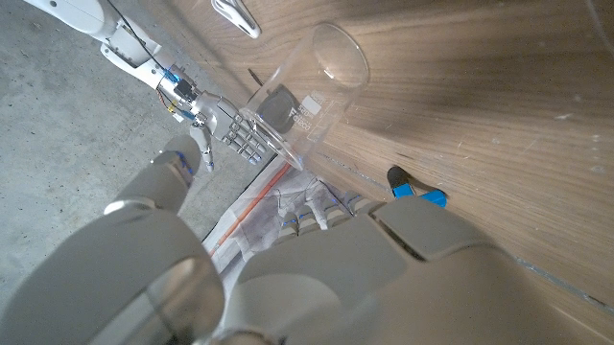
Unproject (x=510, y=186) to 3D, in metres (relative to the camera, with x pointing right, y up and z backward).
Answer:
(0.165, -0.007, -0.170)

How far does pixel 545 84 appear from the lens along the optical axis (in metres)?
0.103

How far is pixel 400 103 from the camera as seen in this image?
186 millimetres

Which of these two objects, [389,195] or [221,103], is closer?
[389,195]

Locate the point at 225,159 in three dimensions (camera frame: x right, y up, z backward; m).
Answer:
(-0.377, 0.081, -1.063)

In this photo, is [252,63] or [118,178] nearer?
[252,63]

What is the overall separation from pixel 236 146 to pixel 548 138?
0.546 m

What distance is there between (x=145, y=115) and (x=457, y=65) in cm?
100.7

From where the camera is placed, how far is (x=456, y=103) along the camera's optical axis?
0.482 ft

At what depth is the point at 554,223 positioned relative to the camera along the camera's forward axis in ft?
0.548

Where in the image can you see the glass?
[306,96]

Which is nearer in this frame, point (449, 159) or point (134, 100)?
point (449, 159)

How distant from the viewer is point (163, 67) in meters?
0.423

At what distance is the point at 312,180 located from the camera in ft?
2.852

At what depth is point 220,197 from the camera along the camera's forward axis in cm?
111.4

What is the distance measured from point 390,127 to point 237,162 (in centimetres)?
96.2

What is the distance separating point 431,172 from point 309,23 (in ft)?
0.621

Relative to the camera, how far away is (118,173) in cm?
85.7
